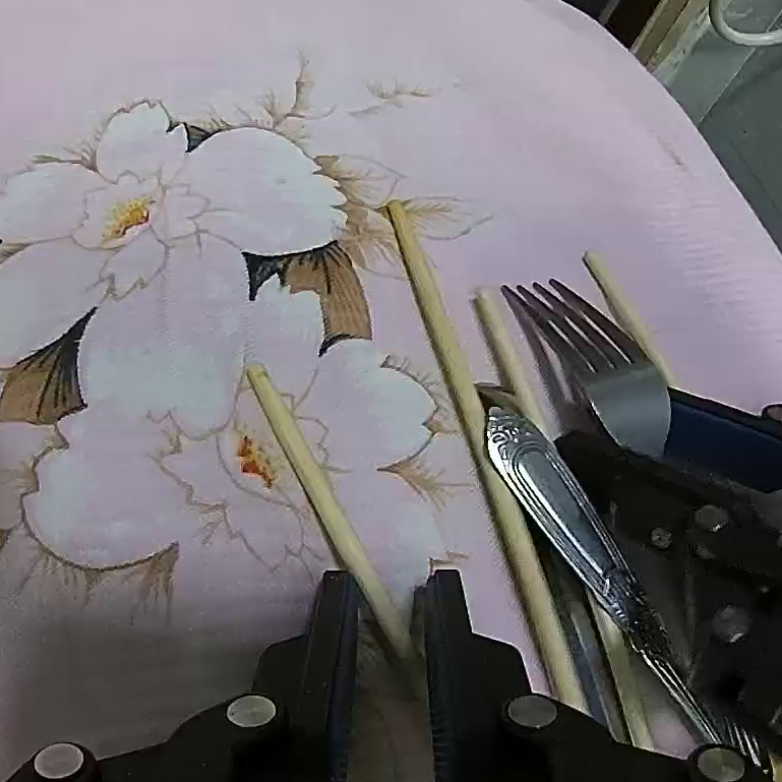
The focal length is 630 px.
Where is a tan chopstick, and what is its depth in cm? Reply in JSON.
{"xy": [285, 428], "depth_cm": 13.2}
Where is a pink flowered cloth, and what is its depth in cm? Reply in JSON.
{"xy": [81, 157], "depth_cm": 15.1}
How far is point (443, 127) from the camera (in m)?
0.206
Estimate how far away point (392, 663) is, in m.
0.118
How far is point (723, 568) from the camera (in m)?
0.103
